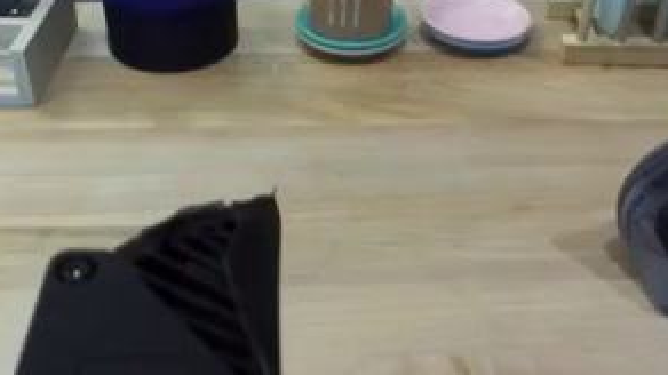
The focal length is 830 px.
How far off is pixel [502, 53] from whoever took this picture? About 0.593 m from the camera.
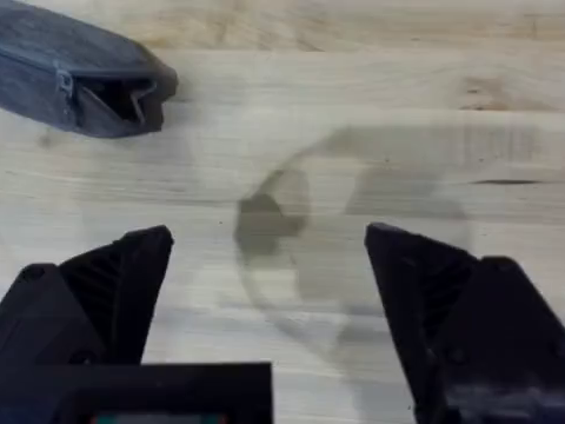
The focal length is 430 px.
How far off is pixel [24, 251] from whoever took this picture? About 0.395 m from the camera.
